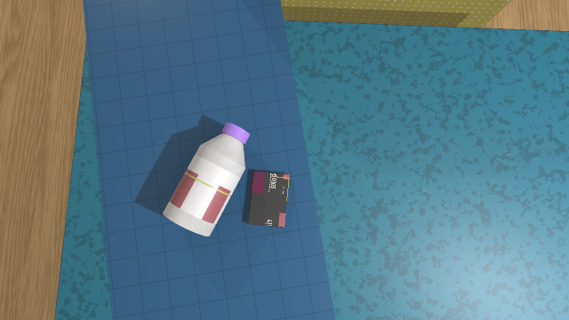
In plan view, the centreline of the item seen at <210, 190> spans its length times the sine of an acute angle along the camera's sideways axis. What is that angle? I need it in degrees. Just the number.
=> 23
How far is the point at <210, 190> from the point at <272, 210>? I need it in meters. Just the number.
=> 0.082
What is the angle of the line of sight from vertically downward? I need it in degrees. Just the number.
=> 8
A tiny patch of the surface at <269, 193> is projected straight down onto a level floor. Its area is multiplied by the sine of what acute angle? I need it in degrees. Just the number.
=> 90
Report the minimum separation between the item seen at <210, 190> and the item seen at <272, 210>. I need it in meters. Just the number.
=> 0.013
